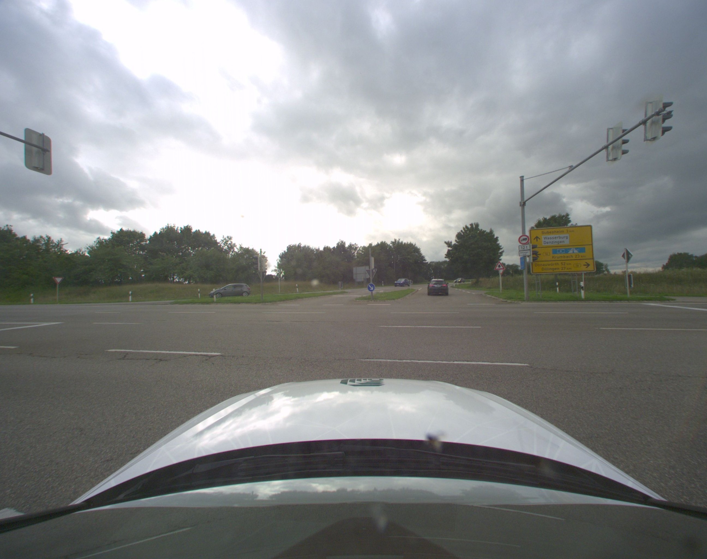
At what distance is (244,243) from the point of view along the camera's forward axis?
40.6 meters

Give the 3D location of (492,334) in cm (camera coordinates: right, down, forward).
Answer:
(350, 145, 692)

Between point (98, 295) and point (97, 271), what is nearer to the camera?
point (98, 295)

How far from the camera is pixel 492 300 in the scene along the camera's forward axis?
56.8 ft

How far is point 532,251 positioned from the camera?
15656mm

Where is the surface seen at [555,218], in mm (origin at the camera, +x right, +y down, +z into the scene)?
(22959, -6866, 30813)

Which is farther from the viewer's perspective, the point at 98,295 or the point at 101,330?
the point at 98,295

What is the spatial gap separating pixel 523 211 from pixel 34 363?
67.4 ft

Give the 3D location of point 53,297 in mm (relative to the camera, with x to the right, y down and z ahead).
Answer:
(-37913, 2436, 32930)

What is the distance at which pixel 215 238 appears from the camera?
60.2 m

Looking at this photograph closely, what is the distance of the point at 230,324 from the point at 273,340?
3.61 m

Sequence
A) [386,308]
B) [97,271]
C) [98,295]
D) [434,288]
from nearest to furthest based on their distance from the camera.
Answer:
[386,308] < [434,288] < [98,295] < [97,271]

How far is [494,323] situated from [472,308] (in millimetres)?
4360

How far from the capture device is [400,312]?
12.0 m

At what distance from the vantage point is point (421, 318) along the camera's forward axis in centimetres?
1010

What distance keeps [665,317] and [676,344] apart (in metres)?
5.01

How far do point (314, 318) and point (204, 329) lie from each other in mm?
3760

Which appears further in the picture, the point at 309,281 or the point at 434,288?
the point at 309,281

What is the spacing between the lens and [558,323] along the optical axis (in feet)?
26.8

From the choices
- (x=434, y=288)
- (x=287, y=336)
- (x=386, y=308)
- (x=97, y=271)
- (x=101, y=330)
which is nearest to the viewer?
(x=287, y=336)

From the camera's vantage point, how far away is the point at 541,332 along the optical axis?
7.04 m

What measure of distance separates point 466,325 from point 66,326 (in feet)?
48.9

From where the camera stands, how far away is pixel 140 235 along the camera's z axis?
5022 cm
